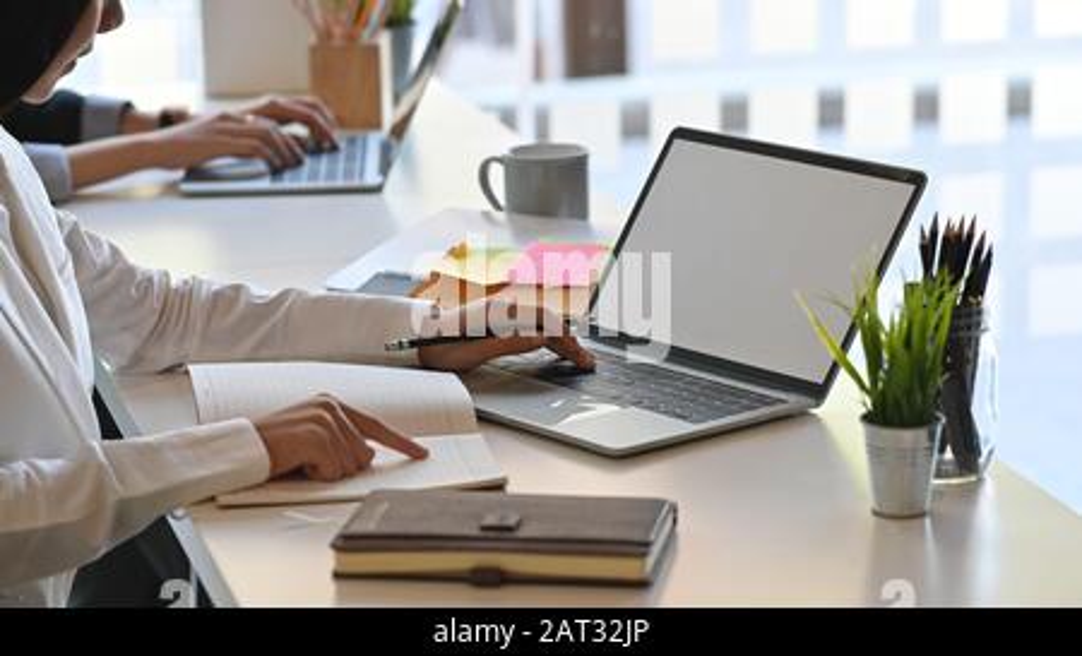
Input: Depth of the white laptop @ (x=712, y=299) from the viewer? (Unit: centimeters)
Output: 226.0 centimeters.
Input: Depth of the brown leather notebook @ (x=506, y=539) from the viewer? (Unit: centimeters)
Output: 187.2 centimeters.
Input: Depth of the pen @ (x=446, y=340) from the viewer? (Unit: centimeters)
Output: 226.2 centimeters.
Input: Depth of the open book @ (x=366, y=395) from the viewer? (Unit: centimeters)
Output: 215.7 centimeters.
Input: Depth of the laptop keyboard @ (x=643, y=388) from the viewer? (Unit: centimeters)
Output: 220.5 centimeters.
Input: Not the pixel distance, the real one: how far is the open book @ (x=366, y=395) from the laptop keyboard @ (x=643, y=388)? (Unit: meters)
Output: 0.205 meters.
